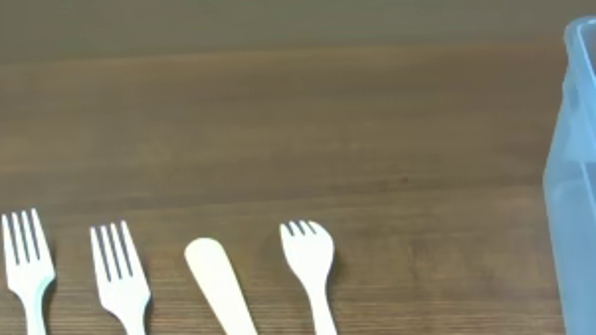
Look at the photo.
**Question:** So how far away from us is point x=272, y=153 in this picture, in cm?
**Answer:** 46.3 cm

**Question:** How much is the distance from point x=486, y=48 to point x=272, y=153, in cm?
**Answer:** 25.4 cm

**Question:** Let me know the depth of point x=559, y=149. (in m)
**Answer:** 0.385 m

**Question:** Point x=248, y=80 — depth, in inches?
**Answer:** 22.1 in

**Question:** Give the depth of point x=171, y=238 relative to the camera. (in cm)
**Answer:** 38.0 cm

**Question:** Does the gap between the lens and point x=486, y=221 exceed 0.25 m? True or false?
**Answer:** True

